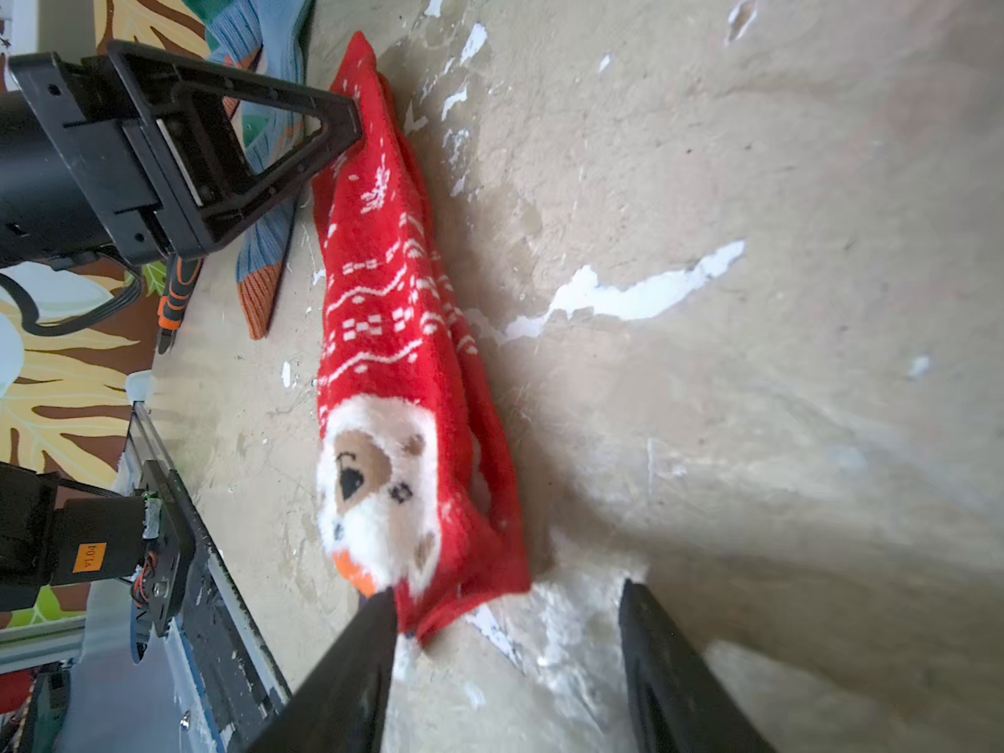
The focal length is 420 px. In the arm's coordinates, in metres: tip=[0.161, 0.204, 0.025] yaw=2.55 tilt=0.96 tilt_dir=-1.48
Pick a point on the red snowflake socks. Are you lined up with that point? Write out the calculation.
Red snowflake socks: at (393, 325)
Where the gripper would land if lowered vertically: (561, 597)
Error right in the image ≈ -0.047 m
Error up in the image ≈ 0.073 m
Image right, in the arm's axes = (cos(yaw), sin(yaw)) = (cos(2.55), sin(2.55)) = (-0.830, 0.558)
Image up, in the arm's axes = (-sin(yaw), cos(yaw)) = (-0.558, -0.830)
Move = error right * image right + error up * image up = -0.047 * (-0.830, 0.558) + 0.073 * (-0.558, -0.830) = (-0.002, -0.087) m
Goal = tip + move = (0.161, 0.204) + (-0.002, -0.087) = (0.159, 0.117) m
Distance to move = sqrt((-0.002)^2 + (-0.087)^2) = 0.087 m
Lined up (within 0.02 m)? 0.087 >= 0.02, so no
